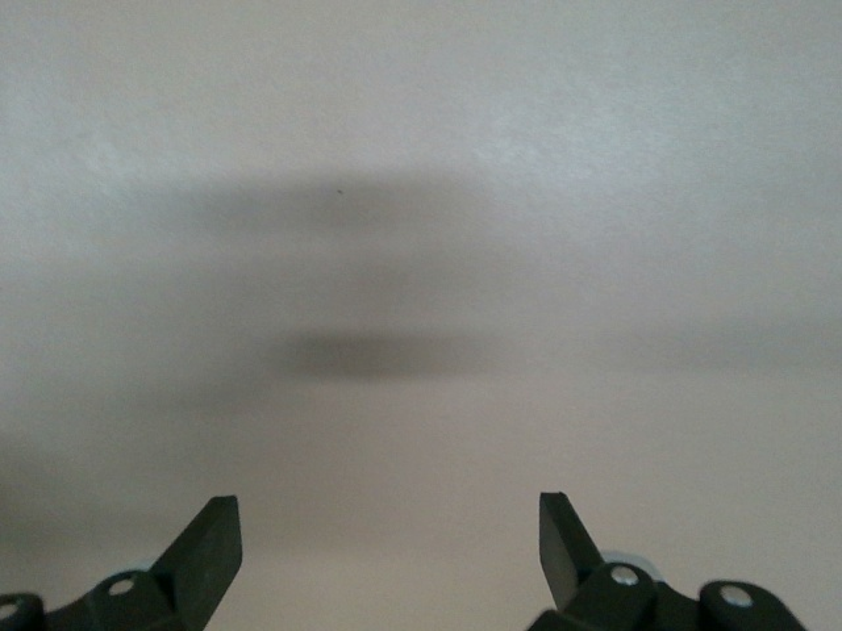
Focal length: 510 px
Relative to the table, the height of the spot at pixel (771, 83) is 0.0 in.
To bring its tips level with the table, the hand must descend 7.1 in.
